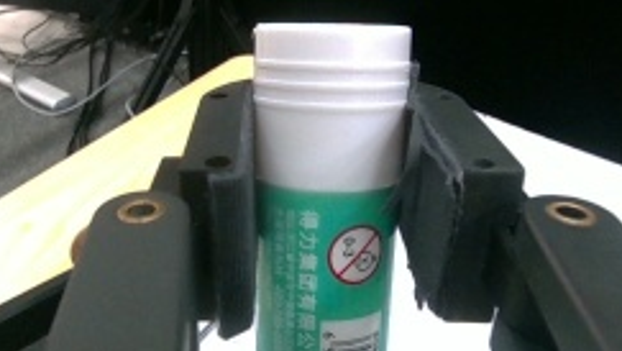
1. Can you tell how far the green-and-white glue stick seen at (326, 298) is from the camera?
Around 10.2 centimeters.
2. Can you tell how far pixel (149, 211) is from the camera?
Around 8.1 centimeters.
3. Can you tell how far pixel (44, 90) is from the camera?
Around 147.3 centimeters.
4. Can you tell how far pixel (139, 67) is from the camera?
Around 164.0 centimeters.
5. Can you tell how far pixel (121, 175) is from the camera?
Around 36.5 centimeters.
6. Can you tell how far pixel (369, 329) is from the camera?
Around 11.0 centimeters.
